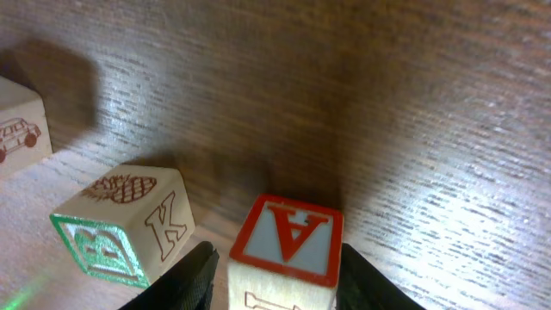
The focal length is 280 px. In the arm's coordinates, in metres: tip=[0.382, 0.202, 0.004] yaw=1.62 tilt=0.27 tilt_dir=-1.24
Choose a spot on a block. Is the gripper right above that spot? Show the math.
Block: at (284, 263)
Spot straight below the gripper: (272, 256)
Error right in the image: about 0.007 m
Error up in the image: about 0.016 m (measured in the arm's xy plane; from this camera angle, the point appears below the landing spot)
Image right, in the arm's axes = (cos(yaw), sin(yaw)) = (cos(1.62), sin(1.62)) = (-0.049, 0.999)
Image up, in the arm's axes = (-sin(yaw), cos(yaw)) = (-0.999, -0.049)
Move = error right * image right + error up * image up = 0.007 * (-0.049, 0.999) + 0.016 * (-0.999, -0.049) = (-0.016, 0.006) m
Target = tip + move = (0.382, 0.202) + (-0.016, 0.006) = (0.366, 0.208) m
Length of the move = sqrt((-0.016)^2 + 0.006^2) = 0.017 m
Lined up (within 0.02 m)? 0.017 < 0.02, so yes
